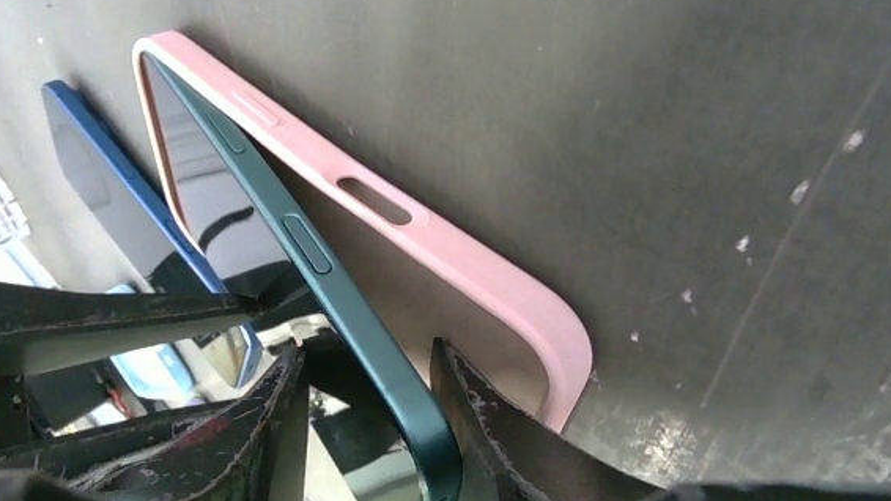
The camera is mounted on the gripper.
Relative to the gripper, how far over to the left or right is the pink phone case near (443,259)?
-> Right: 13 millimeters
